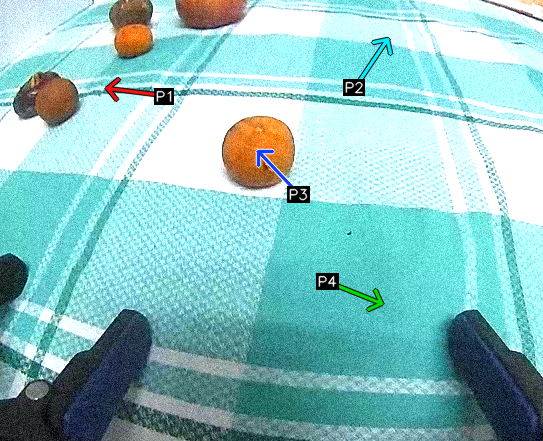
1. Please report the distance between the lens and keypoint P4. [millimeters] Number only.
116
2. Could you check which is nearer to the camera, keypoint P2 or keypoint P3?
keypoint P3
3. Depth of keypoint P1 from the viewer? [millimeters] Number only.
226
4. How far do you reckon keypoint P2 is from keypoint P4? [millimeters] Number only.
236
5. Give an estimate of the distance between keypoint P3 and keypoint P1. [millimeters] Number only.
159
